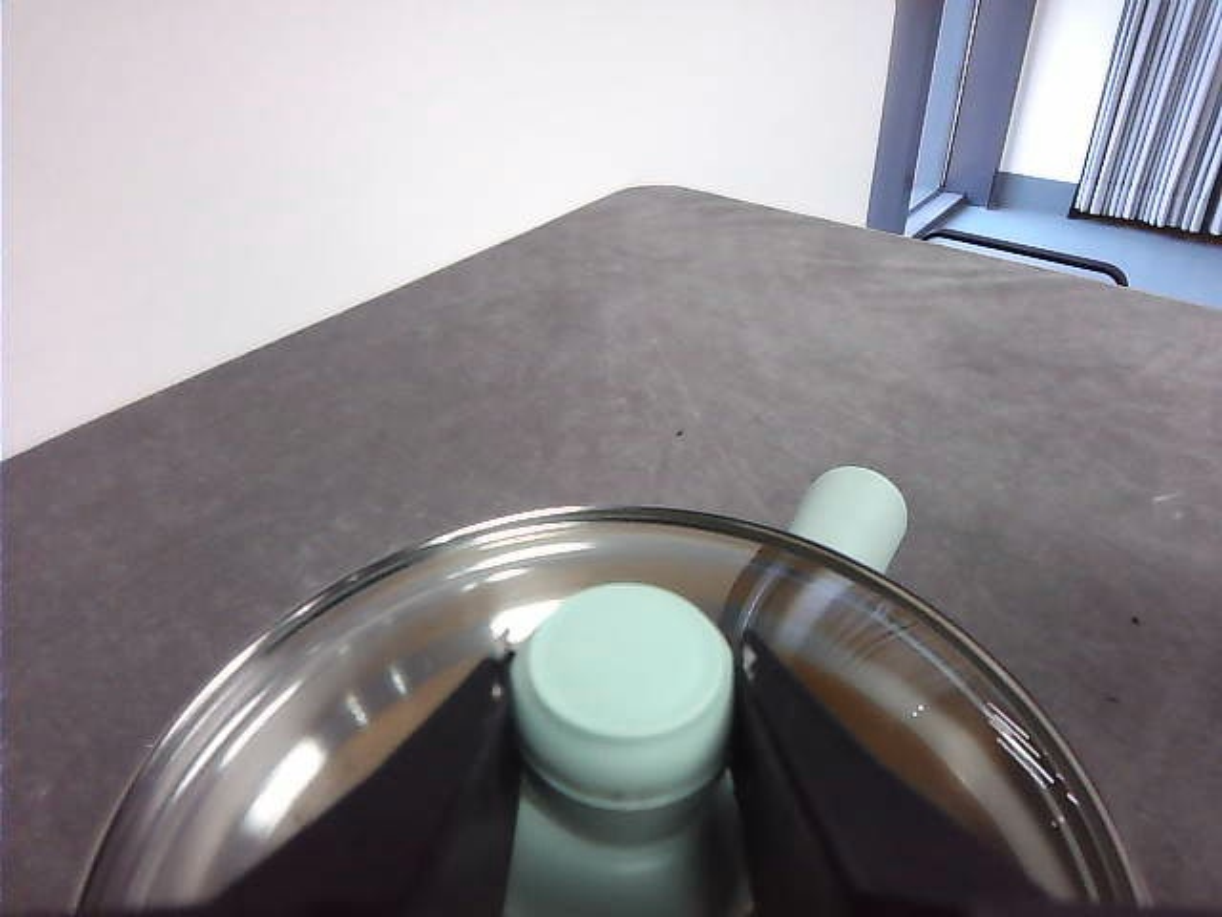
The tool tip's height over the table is 18.2 cm.
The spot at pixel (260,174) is 10.8 cm above the table.
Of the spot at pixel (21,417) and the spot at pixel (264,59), the spot at pixel (21,417) is lower.
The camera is 28.1 cm above the table.
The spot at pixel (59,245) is 10.2 cm above the table.
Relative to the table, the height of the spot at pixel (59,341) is 5.2 cm.
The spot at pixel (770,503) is 0.0 cm above the table.
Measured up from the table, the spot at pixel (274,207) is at 8.6 cm.
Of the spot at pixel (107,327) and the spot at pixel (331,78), the spot at pixel (331,78) is higher.
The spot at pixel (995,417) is 0.0 cm above the table.
